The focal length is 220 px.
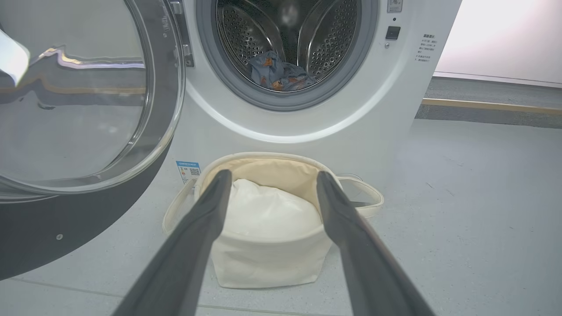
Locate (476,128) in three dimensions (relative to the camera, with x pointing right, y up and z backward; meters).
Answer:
(0.988, 0.120, -1.036)

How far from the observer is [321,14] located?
2.154 feet

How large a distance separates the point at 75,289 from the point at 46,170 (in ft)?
1.452

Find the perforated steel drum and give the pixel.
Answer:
(334, 44)

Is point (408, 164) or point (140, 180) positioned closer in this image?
point (140, 180)

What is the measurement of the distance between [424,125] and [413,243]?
725 millimetres

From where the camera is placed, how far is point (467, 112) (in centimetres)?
107.0

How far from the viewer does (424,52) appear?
38.3cm

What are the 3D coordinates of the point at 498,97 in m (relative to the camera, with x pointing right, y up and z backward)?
(1.135, 0.288, -1.052)

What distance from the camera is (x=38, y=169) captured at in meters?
0.233

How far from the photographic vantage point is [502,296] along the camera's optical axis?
460mm

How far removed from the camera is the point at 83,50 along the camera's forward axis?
25.9 centimetres

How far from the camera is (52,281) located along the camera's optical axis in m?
0.497

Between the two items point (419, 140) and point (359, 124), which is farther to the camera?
point (419, 140)

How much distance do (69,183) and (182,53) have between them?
0.309m

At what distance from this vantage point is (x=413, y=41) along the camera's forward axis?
1.240 feet

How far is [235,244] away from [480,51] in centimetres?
165.1

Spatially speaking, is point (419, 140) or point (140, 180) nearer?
point (140, 180)
